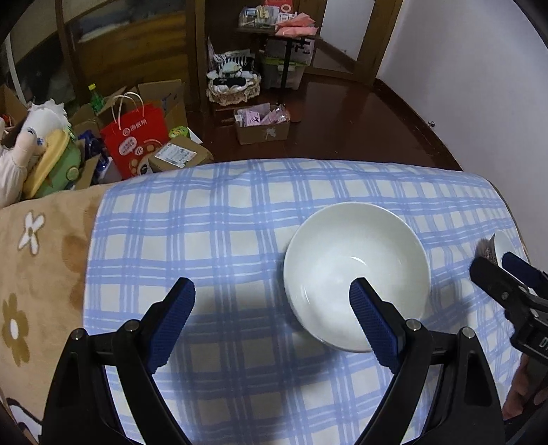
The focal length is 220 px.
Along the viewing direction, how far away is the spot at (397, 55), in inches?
Roughly 48.4 inches from the viewpoint.
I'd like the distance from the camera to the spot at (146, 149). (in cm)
66.1 centimetres.
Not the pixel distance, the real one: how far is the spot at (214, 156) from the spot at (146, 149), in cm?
29.6 centimetres or so.
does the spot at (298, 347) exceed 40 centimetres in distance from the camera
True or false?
false
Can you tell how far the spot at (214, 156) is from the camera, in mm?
865 millimetres.
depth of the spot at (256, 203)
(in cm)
Around 25.1 centimetres.
